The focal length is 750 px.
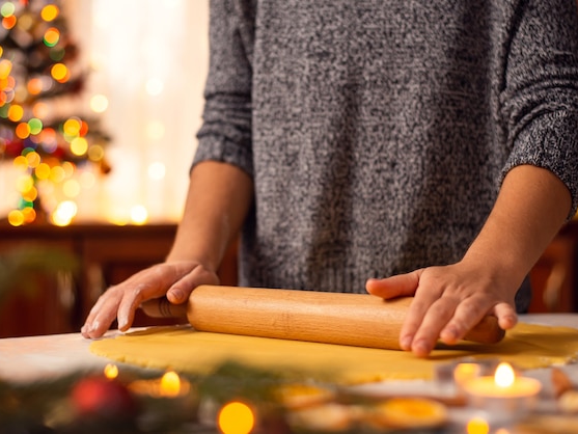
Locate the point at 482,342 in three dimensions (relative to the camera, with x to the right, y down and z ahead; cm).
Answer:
(20, 13, 76)

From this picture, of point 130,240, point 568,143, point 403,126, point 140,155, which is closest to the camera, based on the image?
point 568,143

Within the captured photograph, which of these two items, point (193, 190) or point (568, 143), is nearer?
point (568, 143)

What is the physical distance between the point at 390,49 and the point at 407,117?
0.10 m

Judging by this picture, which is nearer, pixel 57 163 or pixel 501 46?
pixel 501 46

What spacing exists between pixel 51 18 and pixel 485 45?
2.17m

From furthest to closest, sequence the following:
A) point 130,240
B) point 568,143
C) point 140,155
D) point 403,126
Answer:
point 140,155 → point 130,240 → point 403,126 → point 568,143

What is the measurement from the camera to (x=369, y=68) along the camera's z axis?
1109 mm

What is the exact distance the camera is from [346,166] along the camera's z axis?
1.13 m

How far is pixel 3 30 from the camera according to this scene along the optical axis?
115 inches

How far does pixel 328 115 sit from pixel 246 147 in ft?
0.62

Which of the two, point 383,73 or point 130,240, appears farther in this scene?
point 130,240

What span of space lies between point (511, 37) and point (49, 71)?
218 centimetres

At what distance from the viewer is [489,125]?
3.67 feet

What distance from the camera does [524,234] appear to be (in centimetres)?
87

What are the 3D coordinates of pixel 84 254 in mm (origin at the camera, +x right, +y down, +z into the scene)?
(-677, 125, 2474)

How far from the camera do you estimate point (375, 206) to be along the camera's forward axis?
112cm

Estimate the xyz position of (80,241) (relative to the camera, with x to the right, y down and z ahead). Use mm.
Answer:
(-691, 81, 2476)

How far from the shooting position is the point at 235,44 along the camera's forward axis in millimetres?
1249

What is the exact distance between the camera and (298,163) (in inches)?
45.8

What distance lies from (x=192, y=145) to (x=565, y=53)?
2495mm

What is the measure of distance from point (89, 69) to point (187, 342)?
2294 mm

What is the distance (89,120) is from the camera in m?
2.86
